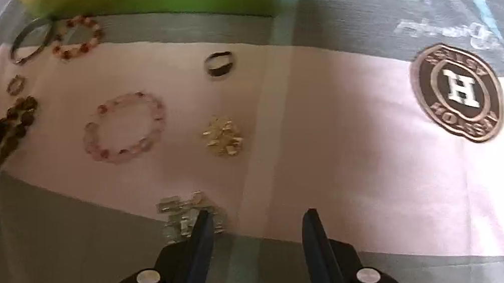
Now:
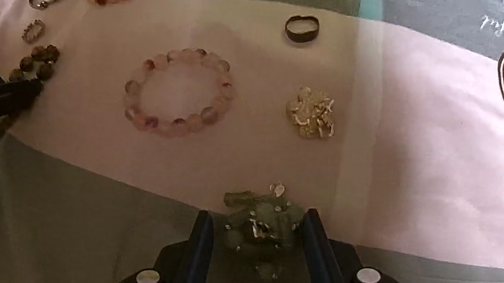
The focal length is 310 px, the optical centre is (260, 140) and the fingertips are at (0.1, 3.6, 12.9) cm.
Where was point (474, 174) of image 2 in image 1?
[380, 170]
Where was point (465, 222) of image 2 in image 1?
[370, 214]
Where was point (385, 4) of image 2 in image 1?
[297, 28]
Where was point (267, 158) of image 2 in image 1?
[188, 174]
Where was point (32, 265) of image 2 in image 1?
[25, 275]
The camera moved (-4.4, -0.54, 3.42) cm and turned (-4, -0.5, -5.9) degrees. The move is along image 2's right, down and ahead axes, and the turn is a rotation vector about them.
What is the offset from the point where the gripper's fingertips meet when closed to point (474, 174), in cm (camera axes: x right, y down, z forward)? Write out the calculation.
Same point in image 1: (380, 170)
Lens distortion: too large to triangulate
Depth ≈ 13.3 cm
Right of the camera ≈ 11.2 cm
Down from the camera ≈ 1.8 cm
Offset = (right, down, depth) - fingertips = (11.2, 1.8, 13.3) - (0.1, 3.6, 12.9) = (11.1, -1.8, 0.4) cm
Between the fingers? no
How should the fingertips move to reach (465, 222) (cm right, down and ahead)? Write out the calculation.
Same point in image 1: (370, 214)
Lens distortion: too large to triangulate
Depth ≈ 12.4 cm
Right of the camera ≈ 10.0 cm
Down from the camera ≈ 4.0 cm
Offset = (right, down, depth) - fingertips = (10.0, 4.0, 12.4) - (0.1, 3.6, 12.9) = (9.9, 0.4, -0.5) cm
Between the fingers? no
